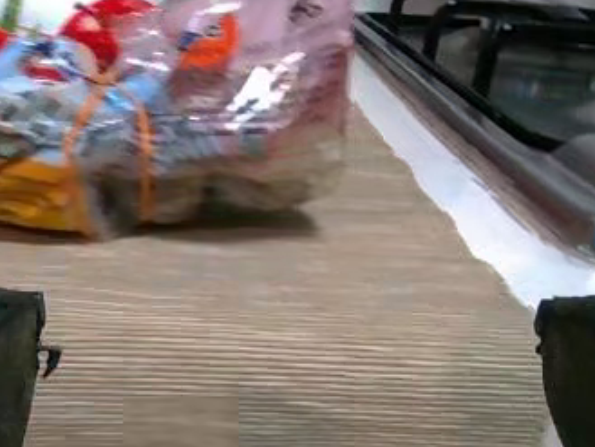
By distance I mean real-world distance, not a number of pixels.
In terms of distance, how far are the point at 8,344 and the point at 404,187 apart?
195 mm

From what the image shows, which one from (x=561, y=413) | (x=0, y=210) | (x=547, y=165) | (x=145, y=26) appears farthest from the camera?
(x=547, y=165)

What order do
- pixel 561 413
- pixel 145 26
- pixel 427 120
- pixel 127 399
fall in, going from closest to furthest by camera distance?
1. pixel 561 413
2. pixel 127 399
3. pixel 145 26
4. pixel 427 120

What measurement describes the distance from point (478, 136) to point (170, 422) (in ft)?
0.669

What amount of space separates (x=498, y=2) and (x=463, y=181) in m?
0.261

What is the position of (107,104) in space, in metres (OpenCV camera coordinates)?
(-0.049, -0.030, 0.184)

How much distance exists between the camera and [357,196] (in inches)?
9.73

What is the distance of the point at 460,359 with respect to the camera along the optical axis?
0.168 m

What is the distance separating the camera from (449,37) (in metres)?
0.489

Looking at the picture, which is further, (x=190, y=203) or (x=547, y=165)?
(x=547, y=165)

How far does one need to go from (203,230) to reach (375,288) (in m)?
0.053

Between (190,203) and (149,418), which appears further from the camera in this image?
(190,203)

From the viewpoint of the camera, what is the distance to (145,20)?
20.7cm

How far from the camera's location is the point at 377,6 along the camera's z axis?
2.138 ft

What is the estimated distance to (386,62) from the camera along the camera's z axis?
18.73 inches

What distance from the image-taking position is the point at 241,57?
0.597 ft

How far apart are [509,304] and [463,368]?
2.9cm

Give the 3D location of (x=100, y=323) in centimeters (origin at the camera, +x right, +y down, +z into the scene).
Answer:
(-4.4, 2.2, 15.8)

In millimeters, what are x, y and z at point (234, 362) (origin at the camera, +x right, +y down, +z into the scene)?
(-14, 31, 160)

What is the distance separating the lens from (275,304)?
0.568ft

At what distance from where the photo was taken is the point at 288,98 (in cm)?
17.7

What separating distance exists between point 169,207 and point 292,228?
0.039 m

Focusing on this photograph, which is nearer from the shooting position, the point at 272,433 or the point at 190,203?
the point at 272,433
